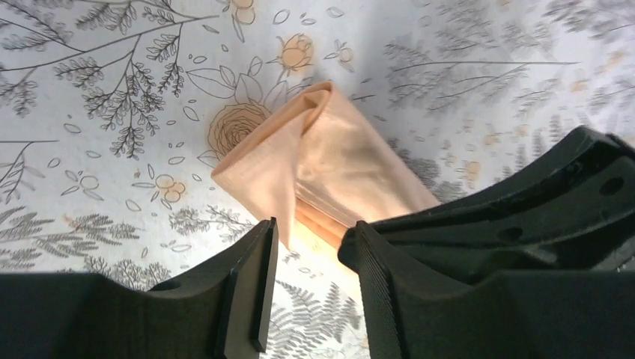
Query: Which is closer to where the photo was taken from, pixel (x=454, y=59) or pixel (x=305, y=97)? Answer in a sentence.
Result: Pretty sure it's pixel (x=305, y=97).
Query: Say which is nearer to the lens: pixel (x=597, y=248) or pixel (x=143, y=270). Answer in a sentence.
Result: Pixel (x=597, y=248) is closest.
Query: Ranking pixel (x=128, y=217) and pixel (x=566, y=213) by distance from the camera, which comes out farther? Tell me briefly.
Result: Pixel (x=128, y=217), by depth.
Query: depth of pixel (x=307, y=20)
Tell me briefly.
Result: About 175 mm from the camera.
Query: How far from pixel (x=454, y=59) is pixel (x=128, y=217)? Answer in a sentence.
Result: I'd say 226 mm.
